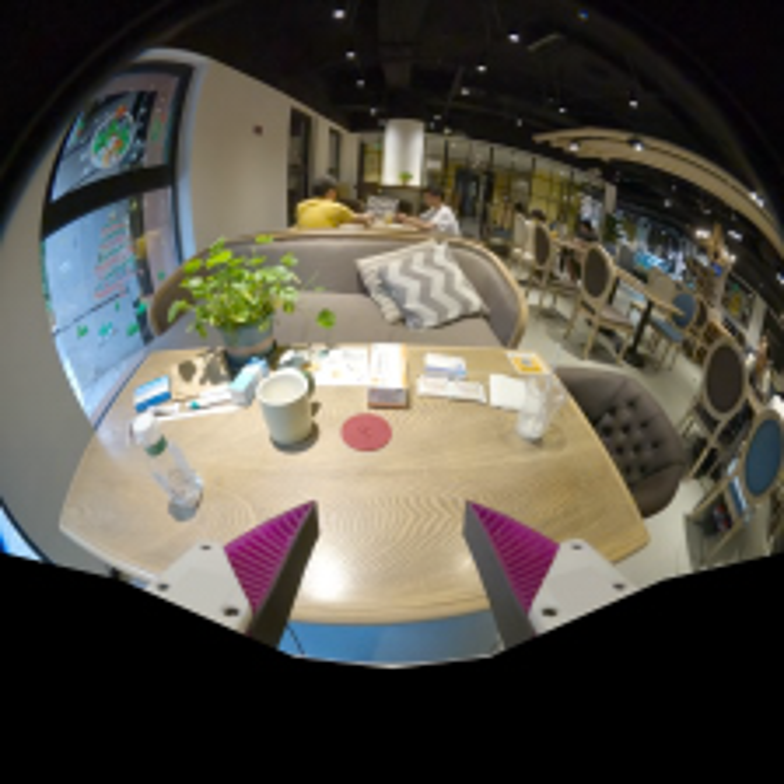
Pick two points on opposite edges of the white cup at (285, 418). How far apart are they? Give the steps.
Actual span ≈ 13.1 cm
Edge pixels: (285, 369), (285, 446)
Apparent span = 446 - 369 = 77 px
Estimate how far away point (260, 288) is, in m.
0.59
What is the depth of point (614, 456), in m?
0.81
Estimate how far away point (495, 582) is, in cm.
9.4
